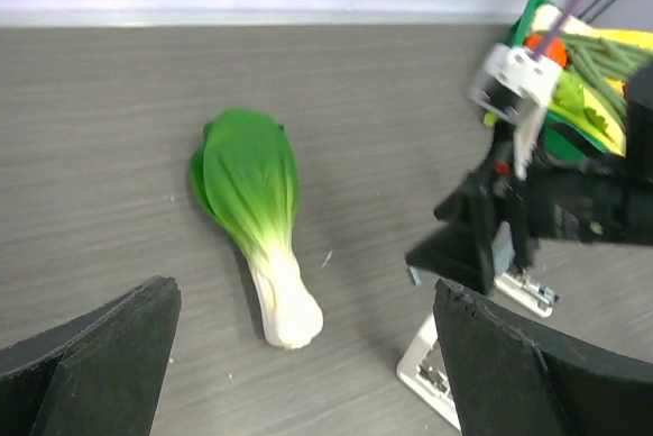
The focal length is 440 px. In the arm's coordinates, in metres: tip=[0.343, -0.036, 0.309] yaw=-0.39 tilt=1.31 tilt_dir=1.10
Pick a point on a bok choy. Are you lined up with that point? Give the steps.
Bok choy: pixel (242, 170)
Going straight down, the gripper lands at: (214, 379)
Offset right in the image: about 0.002 m
Offset up in the image: about 0.182 m
Image right, in the arm's axes = (cos(yaw), sin(yaw)) = (cos(-0.39), sin(-0.39)) = (0.925, -0.380)
Image up, in the arm's axes = (-sin(yaw), cos(yaw)) = (0.380, 0.925)
Move = offset right * image right + offset up * image up = 0.002 * (0.925, -0.380) + 0.182 * (0.380, 0.925) = (0.071, 0.168) m
Goal = tip + move = (0.343, -0.036) + (0.071, 0.168) = (0.414, 0.132) m
Length of the move = sqrt(0.071^2 + 0.168^2) = 0.182 m
Lined up (within 0.02 m)? 0.182 >= 0.02, so no
